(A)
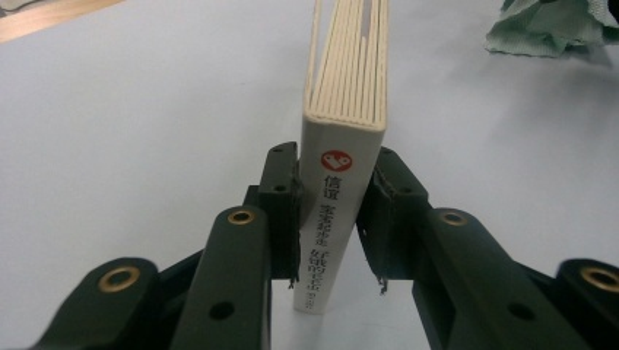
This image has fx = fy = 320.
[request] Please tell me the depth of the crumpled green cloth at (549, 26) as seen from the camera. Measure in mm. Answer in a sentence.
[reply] The depth of the crumpled green cloth at (549, 26) is 323 millimeters.
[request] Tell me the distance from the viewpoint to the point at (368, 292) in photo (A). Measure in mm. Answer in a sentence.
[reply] From the lens, the point at (368, 292) in photo (A) is about 165 millimeters away.
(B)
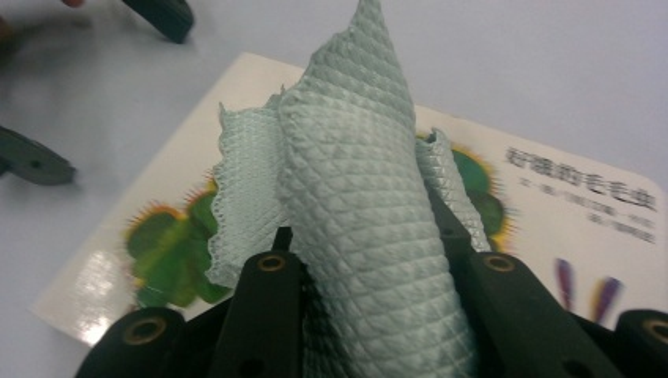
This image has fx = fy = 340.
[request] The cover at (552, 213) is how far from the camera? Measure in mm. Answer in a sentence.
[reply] The distance from the camera to the cover at (552, 213) is 120 millimeters.
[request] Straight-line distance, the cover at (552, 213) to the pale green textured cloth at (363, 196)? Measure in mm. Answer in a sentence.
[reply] The segment joining the cover at (552, 213) and the pale green textured cloth at (363, 196) has a length of 89 millimeters.
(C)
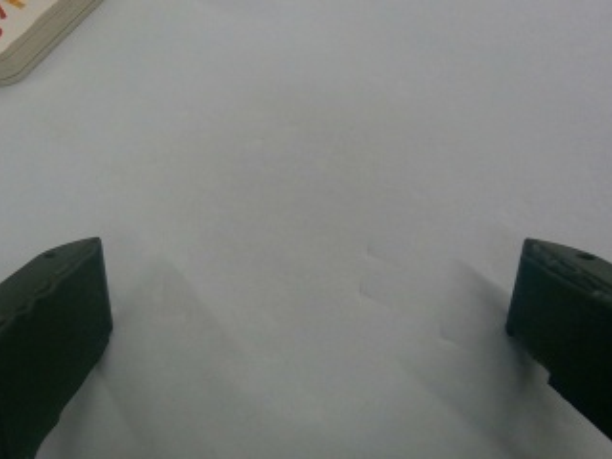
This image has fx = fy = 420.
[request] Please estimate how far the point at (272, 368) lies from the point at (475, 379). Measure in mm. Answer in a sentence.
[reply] The straight-line distance between the point at (272, 368) and the point at (475, 379) is 46 millimeters.
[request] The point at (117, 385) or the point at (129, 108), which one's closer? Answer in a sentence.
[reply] Looking at the point at (129, 108) and the point at (117, 385), the camera sits closer to the point at (117, 385).
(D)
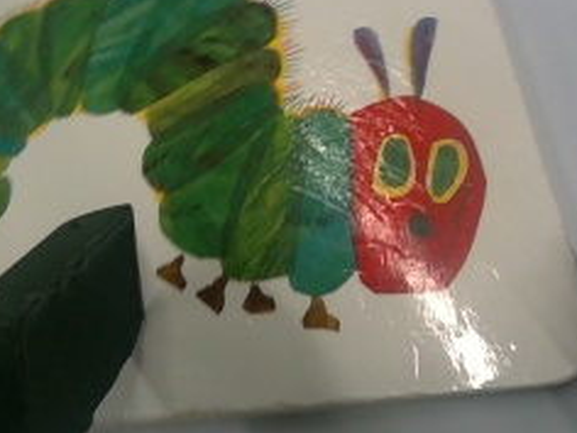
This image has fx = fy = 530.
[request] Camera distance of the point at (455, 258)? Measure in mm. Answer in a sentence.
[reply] The depth of the point at (455, 258) is 94 millimeters.
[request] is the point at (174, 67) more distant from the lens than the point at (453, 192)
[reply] yep
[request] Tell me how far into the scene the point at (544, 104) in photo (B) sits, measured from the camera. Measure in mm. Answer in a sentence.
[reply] The photo places the point at (544, 104) in photo (B) at a depth of 161 millimeters.
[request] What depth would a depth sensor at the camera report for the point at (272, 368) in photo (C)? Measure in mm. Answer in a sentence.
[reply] The range from the camera to the point at (272, 368) in photo (C) is 94 millimeters.
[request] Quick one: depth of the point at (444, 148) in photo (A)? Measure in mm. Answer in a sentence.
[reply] The point at (444, 148) in photo (A) has a depth from the camera of 235 millimeters.
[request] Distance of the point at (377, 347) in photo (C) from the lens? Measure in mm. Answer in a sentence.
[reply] The estimated depth of the point at (377, 347) in photo (C) from the camera is 98 millimeters.
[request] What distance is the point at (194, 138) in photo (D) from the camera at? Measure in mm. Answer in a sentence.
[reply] The estimated depth of the point at (194, 138) in photo (D) from the camera is 112 millimeters.
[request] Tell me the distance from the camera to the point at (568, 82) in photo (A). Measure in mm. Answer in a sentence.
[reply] The distance between the lens and the point at (568, 82) in photo (A) is 303 millimeters.
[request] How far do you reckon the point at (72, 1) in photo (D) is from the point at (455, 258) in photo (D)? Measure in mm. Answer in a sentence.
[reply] The point at (72, 1) in photo (D) and the point at (455, 258) in photo (D) sit about 126 millimeters from each other.
